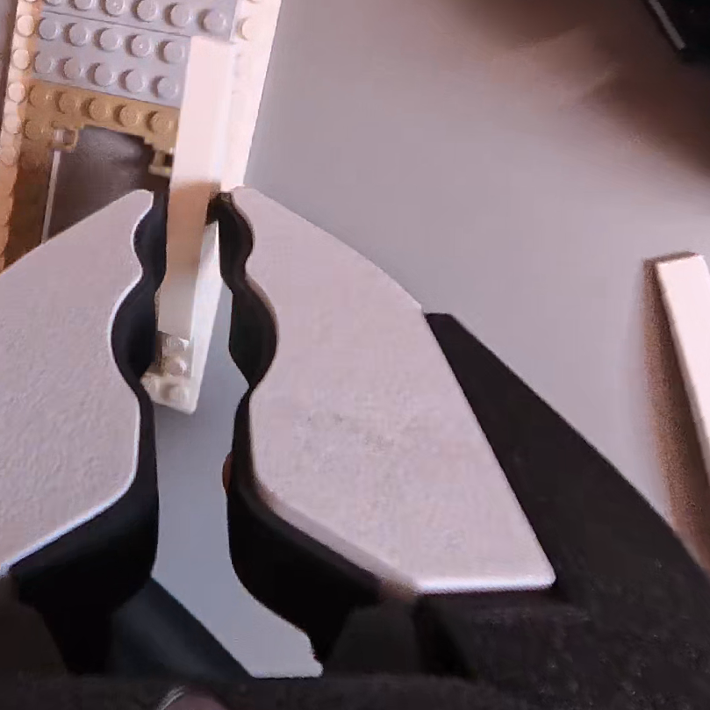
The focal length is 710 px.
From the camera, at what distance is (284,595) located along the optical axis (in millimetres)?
78

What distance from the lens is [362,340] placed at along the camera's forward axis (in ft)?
0.309

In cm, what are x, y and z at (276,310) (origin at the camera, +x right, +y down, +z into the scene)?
(-1.1, -0.6, 9.6)

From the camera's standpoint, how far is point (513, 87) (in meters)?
0.151

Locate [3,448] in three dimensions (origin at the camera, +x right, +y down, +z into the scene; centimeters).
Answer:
(-3.8, 1.0, 7.2)

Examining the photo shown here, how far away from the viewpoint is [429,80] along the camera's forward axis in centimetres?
15.2

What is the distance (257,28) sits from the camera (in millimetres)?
147

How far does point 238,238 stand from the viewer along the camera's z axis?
0.110 metres

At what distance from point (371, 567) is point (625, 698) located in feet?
0.068

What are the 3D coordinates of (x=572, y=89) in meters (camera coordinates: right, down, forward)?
(0.043, -0.055, 0.151)

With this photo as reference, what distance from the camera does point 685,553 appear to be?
0.256 feet

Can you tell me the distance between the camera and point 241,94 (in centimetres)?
15.3

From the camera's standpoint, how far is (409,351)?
0.307ft
